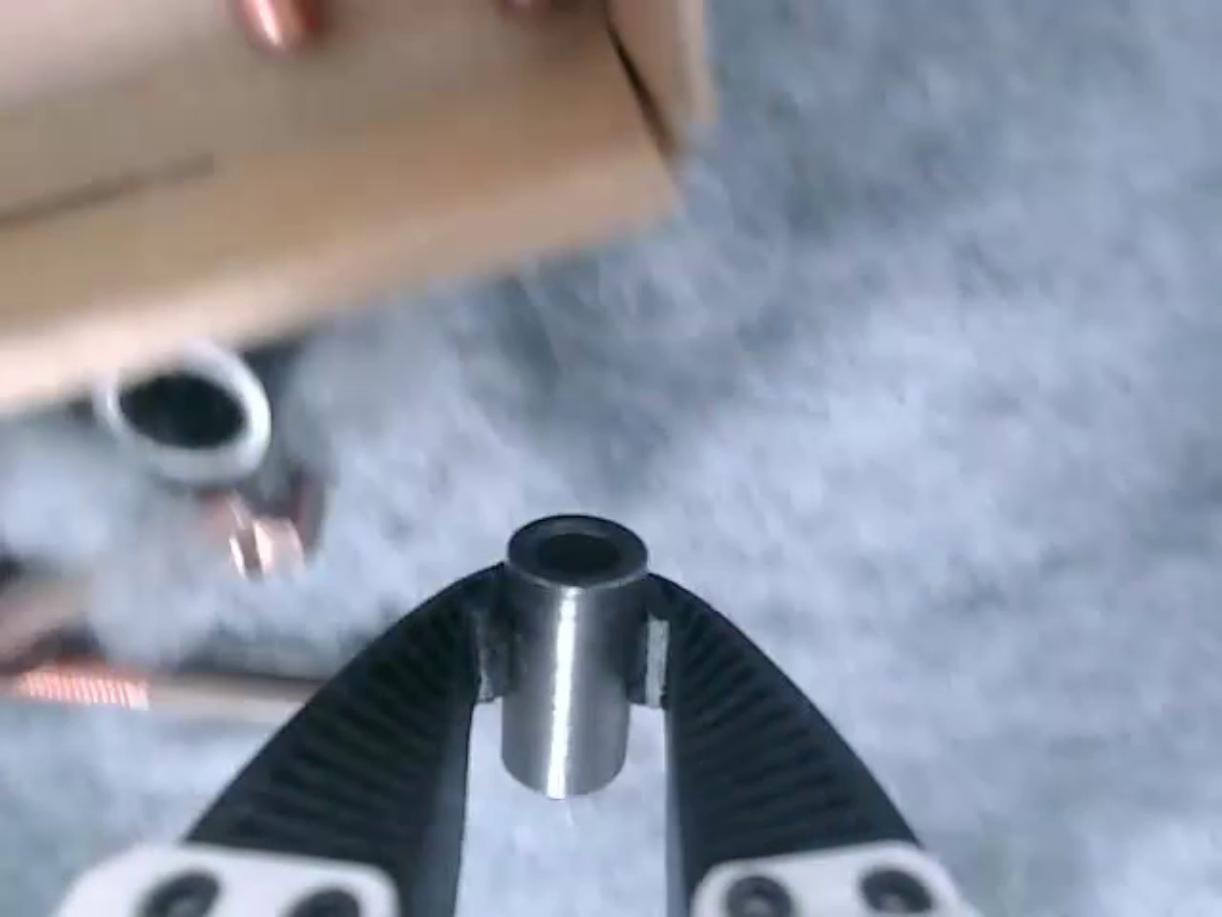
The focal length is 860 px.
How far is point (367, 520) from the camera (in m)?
0.143
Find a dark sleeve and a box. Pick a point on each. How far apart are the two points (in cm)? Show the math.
Dark sleeve: pixel (569, 660), depth ~ 11.0 cm
Box: pixel (327, 213), depth ~ 8.3 cm
Offset across the image ~ 5.4 cm
Depth offset = 11.0 - 8.3 = 2.7 cm
Straight-line distance = sqrt(offset across the image**2 + depth offset**2) = sqrt(5.4**2 + 2.7**2) = 6.0 cm
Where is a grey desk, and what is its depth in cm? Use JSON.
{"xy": [993, 383], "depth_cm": 13.5}
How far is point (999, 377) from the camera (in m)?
0.134
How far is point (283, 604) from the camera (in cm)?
15.3
